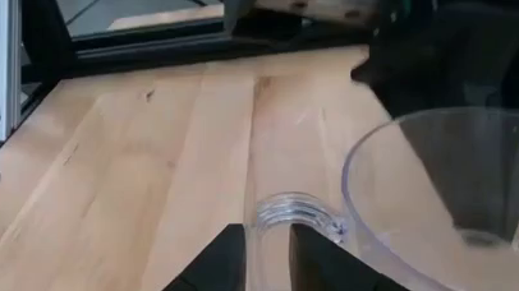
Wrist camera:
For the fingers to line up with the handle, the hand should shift 16 mm to the right.
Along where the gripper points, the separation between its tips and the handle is 97 mm.
